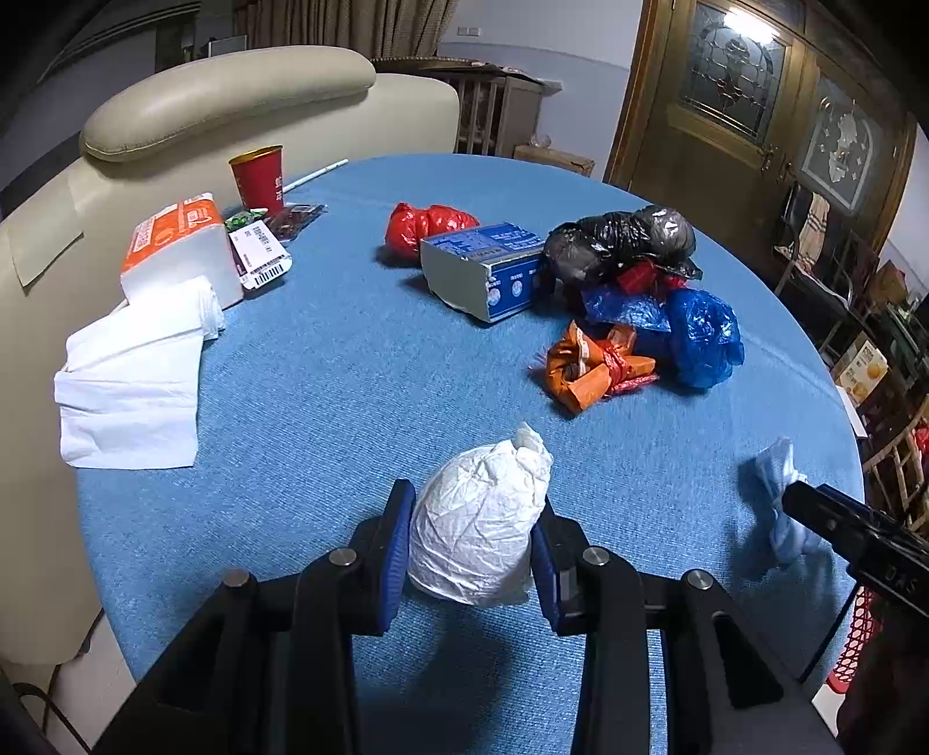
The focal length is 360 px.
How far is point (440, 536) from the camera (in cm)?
9.3
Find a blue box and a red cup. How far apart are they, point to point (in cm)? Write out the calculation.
Blue box: pixel (485, 270), depth ≈ 20.9 cm
Red cup: pixel (259, 178), depth ≈ 30.0 cm
Offset in the image plane ≈ 30.0 cm
Depth offset = 30.0 - 20.9 = 9.1 cm
Straight-line distance = sqrt(offset in the image plane^2 + depth offset^2) = sqrt(30.0^2 + 9.1^2) = 31.3 cm
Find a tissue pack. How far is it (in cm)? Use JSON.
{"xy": [175, 250], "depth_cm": 16.5}
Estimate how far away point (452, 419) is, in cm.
18.5
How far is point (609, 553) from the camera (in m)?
0.077
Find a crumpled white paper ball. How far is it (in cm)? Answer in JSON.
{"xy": [479, 526], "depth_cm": 9.2}
